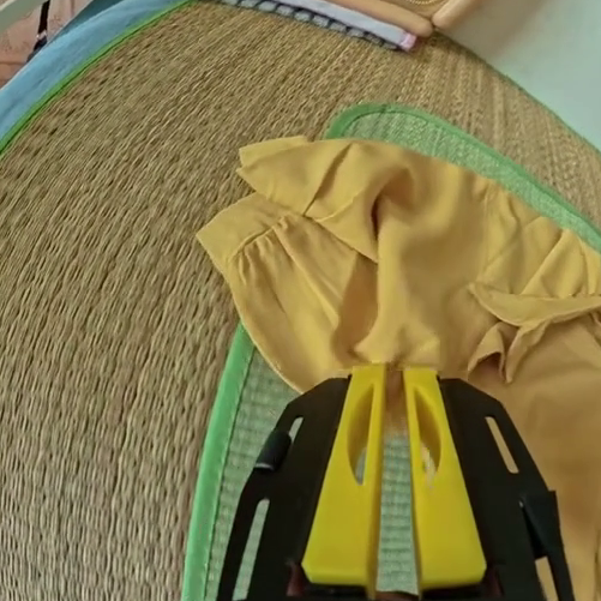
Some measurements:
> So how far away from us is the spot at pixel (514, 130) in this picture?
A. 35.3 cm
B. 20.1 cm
A
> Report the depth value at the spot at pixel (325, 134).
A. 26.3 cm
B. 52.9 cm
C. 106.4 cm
A
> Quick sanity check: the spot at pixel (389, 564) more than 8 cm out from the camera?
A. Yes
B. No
A
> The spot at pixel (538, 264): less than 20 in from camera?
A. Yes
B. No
A
